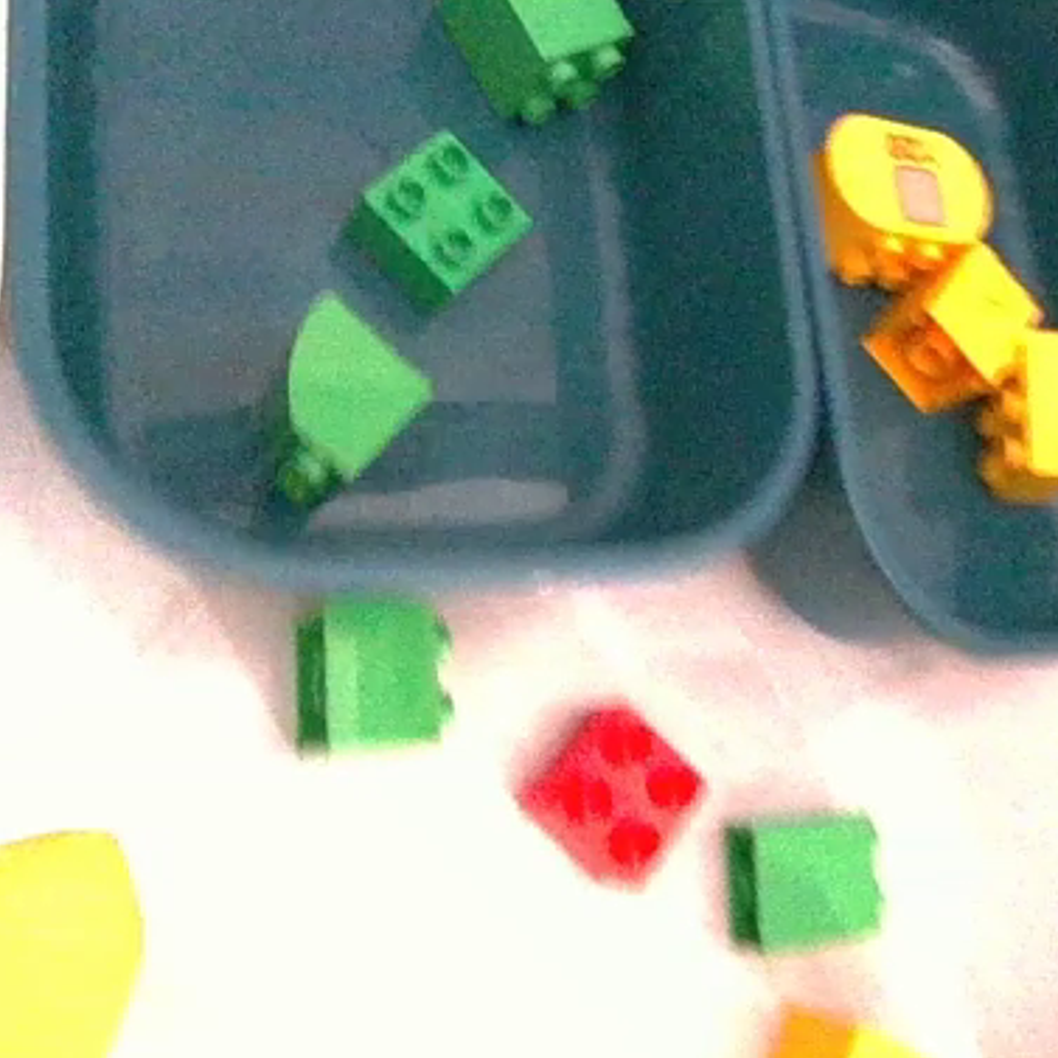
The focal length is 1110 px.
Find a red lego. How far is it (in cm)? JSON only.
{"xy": [615, 798], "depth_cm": 25.6}
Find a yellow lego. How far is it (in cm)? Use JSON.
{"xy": [902, 195], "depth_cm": 33.4}
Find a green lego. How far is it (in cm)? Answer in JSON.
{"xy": [529, 7], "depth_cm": 28.5}
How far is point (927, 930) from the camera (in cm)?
31.5
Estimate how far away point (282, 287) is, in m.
0.266
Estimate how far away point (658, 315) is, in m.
0.305
